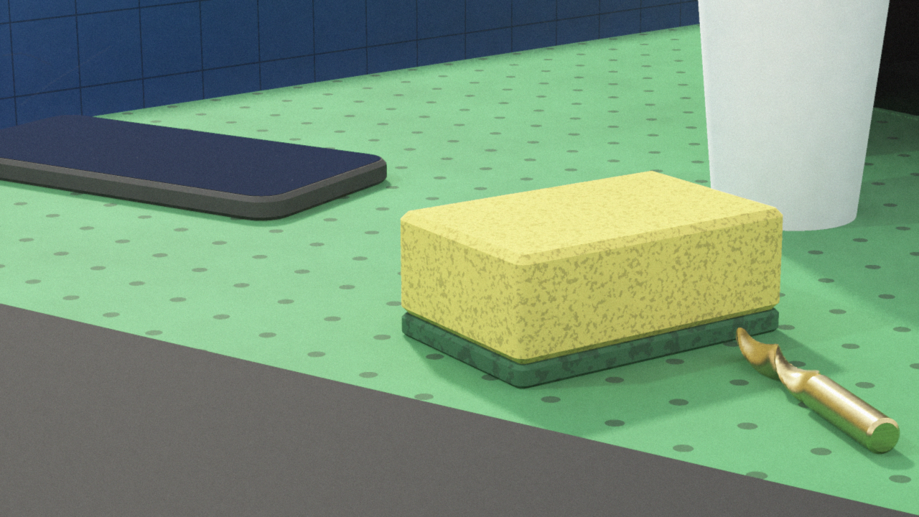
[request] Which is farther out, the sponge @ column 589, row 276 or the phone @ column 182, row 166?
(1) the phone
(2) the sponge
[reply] 1
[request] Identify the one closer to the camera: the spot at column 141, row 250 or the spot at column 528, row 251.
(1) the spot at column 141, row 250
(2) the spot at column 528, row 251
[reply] 2
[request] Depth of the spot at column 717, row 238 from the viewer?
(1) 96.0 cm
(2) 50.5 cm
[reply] 2
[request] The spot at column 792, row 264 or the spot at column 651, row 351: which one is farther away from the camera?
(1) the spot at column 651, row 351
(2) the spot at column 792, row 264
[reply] 2
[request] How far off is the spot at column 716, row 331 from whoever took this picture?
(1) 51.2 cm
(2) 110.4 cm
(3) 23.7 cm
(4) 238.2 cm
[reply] 1
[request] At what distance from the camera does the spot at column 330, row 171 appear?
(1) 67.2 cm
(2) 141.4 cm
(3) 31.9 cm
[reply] 1
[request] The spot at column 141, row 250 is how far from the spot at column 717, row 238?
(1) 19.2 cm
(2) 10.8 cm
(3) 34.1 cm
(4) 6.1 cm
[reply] 1
